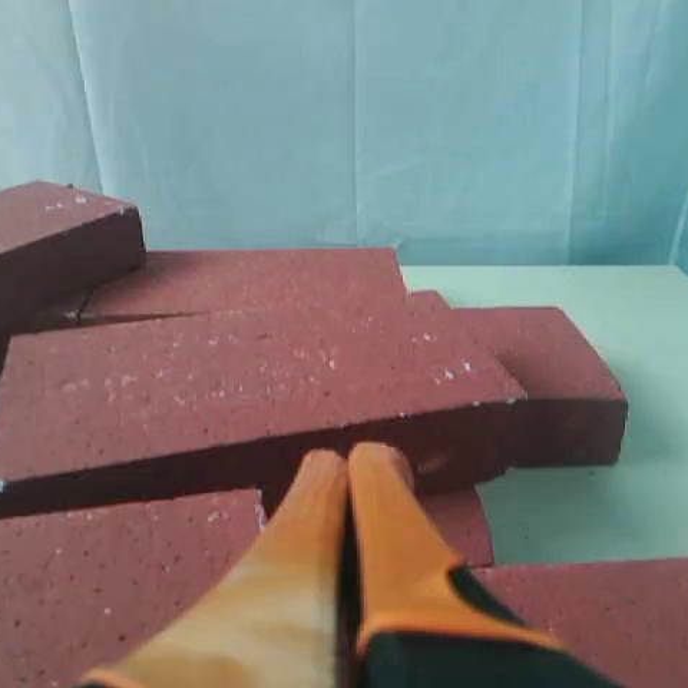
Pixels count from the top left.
lateral offset of the tilted brick @ (244, 379) from the gripper fingers? Tell me briefly.
5.1 cm to the left, roughly.
Where along the depth axis is the tilted brick @ (244, 379), counting from the camera? Answer in a sentence.
Its depth is about 34.3 cm.
